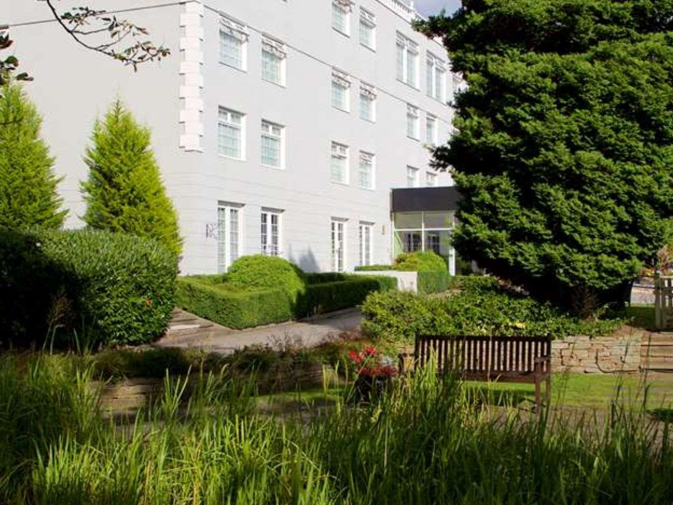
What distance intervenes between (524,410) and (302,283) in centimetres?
1787

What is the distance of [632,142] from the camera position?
1516cm

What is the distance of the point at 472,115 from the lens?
16486 millimetres

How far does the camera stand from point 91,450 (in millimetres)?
4618

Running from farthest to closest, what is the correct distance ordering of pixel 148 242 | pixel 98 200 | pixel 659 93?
pixel 98 200, pixel 148 242, pixel 659 93

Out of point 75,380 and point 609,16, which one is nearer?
point 75,380

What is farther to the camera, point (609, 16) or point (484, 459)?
point (609, 16)

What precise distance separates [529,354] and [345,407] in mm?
5491

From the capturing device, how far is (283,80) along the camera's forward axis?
29446 millimetres

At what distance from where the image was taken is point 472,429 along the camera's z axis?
14.5 feet

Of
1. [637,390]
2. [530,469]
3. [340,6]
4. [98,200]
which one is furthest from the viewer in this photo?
[340,6]

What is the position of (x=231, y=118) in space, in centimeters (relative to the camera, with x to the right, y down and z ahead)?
(-318, -408, 2691)

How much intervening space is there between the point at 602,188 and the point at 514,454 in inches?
476

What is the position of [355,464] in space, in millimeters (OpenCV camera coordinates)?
(89, 999, 4085)

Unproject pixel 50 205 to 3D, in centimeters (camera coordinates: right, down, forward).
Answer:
(-814, -134, 2557)

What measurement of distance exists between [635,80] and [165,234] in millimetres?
13683

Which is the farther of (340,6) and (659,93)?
(340,6)

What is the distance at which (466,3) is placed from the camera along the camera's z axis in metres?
16.8

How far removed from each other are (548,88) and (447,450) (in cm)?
1248

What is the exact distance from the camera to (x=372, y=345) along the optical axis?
36.6ft

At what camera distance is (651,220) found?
15.2m

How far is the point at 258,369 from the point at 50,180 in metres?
19.7

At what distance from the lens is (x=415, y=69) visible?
40596 millimetres
